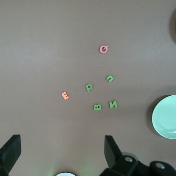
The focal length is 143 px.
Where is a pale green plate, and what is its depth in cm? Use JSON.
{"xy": [172, 116], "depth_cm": 62.7}
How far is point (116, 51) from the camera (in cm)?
60.8
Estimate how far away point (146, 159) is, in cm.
67.0
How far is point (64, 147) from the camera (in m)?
0.686
